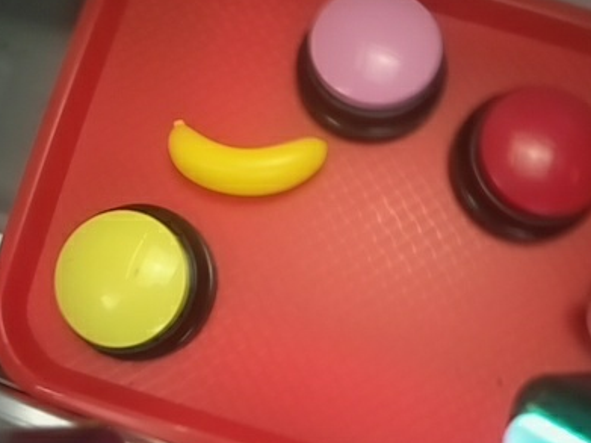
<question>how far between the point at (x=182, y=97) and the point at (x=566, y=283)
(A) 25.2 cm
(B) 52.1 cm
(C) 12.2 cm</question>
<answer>A</answer>
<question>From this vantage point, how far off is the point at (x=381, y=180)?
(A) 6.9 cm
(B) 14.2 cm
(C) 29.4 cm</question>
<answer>C</answer>
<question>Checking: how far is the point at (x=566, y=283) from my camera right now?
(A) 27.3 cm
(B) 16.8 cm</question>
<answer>A</answer>
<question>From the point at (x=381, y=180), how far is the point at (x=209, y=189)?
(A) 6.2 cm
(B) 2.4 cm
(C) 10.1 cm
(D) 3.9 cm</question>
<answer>C</answer>
